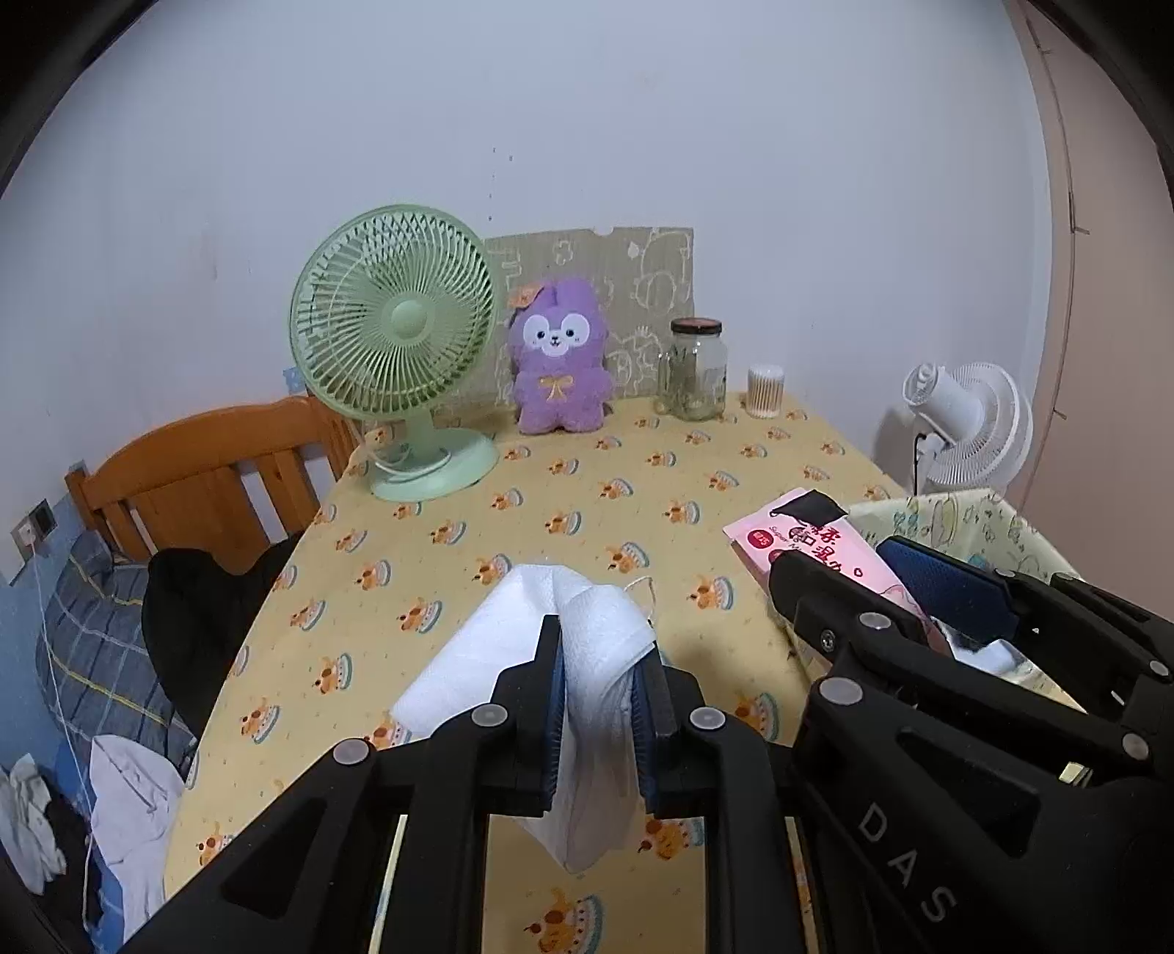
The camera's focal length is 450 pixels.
Would turning the camera to the left make the green fan drift toward the edge of the frame?
=> no
Applying a synthetic depth-of-field filter focused right near the lens, which would lose less detail, the green fan or the purple plush toy?
=> the green fan
